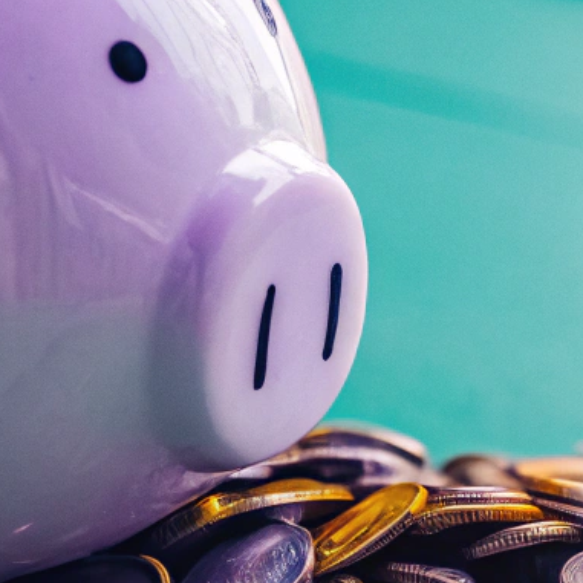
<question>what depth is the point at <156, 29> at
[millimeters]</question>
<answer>409</answer>
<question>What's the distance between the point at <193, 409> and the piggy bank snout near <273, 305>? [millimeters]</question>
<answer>18</answer>
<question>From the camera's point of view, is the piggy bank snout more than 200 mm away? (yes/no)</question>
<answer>yes</answer>
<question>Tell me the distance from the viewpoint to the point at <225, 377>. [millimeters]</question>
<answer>414</answer>
